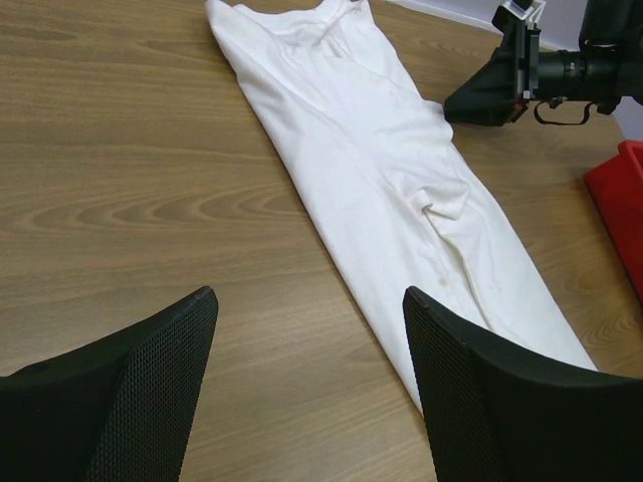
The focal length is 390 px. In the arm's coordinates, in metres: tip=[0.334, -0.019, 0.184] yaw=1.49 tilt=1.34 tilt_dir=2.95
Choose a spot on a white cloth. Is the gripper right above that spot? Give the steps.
White cloth: at (400, 211)
Spot straight below the gripper: (216, 361)
Offset right in the image ≈ 0.166 m
Offset up in the image ≈ 0.159 m
Image right, in the arm's axes = (cos(yaw), sin(yaw)) = (cos(1.49), sin(1.49)) = (0.081, 0.997)
Image up, in the arm's axes = (-sin(yaw), cos(yaw)) = (-0.997, 0.081)
Move = offset right × image right + offset up × image up = 0.166 × (0.081, 0.997) + 0.159 × (-0.997, 0.081) = (-0.145, 0.178) m
New position = tip + move = (0.334, -0.019) + (-0.145, 0.178) = (0.189, 0.159) m
Length of the move = √((-0.145)² + 0.178²) = 0.230 m
Lined up (within 0.02 m)? 0.230 ≥ 0.02, so no
